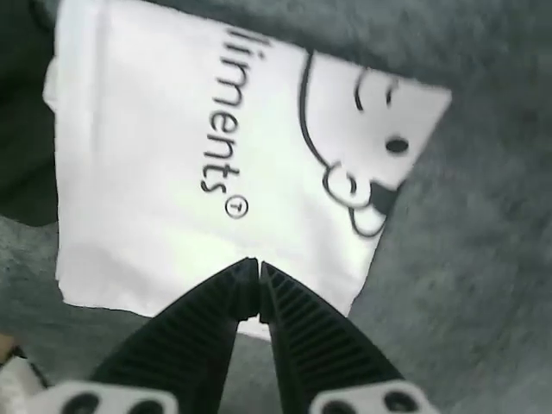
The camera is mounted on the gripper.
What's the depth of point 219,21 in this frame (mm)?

182 millimeters

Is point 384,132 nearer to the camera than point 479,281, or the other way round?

Point 384,132

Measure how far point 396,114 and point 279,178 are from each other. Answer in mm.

68 millimeters

